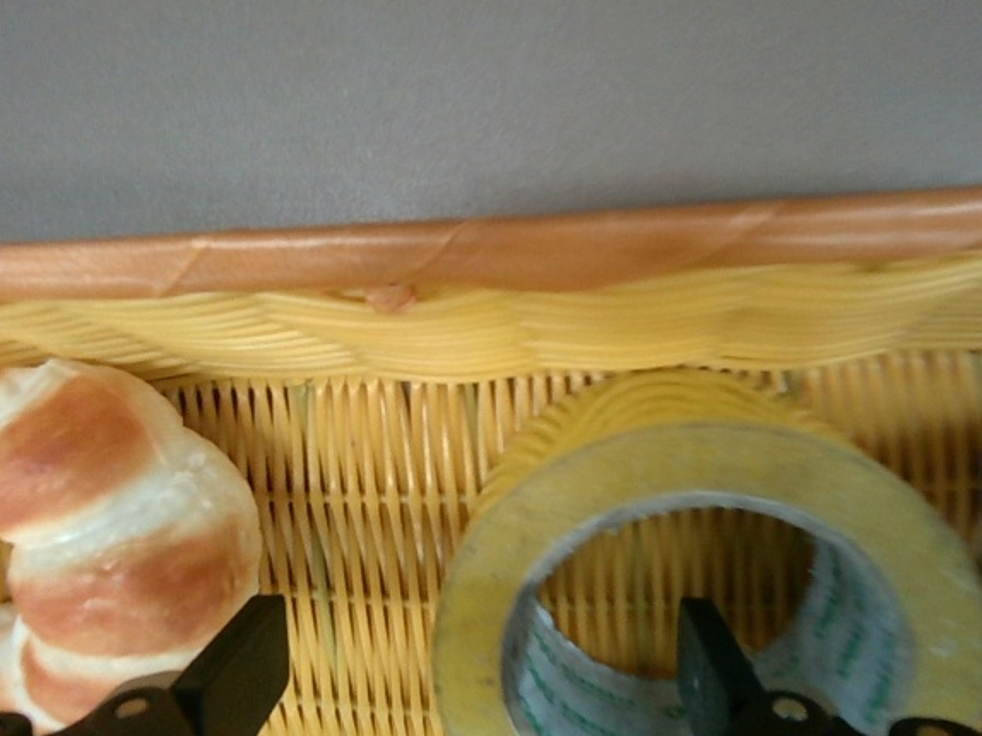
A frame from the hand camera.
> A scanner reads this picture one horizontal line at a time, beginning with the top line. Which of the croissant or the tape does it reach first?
The croissant
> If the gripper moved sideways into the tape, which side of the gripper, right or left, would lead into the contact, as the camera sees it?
Right
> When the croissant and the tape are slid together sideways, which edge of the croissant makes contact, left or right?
Right
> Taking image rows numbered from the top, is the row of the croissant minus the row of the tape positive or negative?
Negative
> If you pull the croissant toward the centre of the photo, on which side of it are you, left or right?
Right
